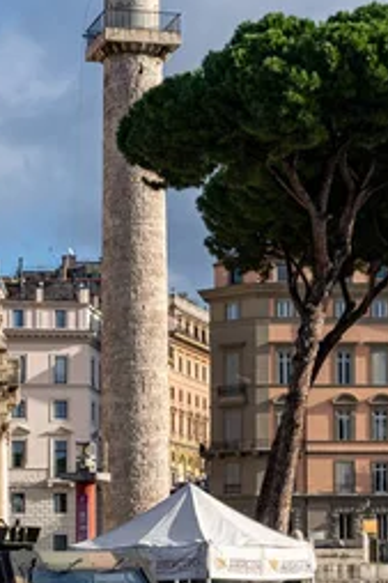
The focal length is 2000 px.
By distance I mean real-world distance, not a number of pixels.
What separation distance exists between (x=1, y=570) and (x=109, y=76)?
33811 millimetres

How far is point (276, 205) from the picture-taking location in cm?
4360

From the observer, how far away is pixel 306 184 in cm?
4296

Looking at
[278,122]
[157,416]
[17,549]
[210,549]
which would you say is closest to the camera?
[17,549]

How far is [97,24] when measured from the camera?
49669mm

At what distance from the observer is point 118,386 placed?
4729 cm

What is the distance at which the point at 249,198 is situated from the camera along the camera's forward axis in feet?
143

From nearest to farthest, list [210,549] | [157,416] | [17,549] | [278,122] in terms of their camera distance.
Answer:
1. [17,549]
2. [210,549]
3. [278,122]
4. [157,416]

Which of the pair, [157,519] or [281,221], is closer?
[157,519]

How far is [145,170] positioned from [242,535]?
23615 millimetres

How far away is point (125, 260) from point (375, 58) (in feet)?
33.4

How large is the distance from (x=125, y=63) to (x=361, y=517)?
116ft

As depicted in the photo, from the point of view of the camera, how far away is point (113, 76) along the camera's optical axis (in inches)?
1932

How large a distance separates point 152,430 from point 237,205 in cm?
625

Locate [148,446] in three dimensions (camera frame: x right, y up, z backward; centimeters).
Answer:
(-109, -367, -4735)

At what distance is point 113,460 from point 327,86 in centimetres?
1167

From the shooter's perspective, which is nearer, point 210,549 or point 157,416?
point 210,549

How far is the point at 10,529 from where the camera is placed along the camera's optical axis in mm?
18279

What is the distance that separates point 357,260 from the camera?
151 ft

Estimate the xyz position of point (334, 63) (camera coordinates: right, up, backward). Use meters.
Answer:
(2.78, 4.54, -39.81)

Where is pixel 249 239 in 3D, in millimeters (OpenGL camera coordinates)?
(1267, 1190, -46089)

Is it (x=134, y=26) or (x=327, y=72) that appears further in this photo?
(x=134, y=26)

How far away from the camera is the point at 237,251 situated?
1852 inches
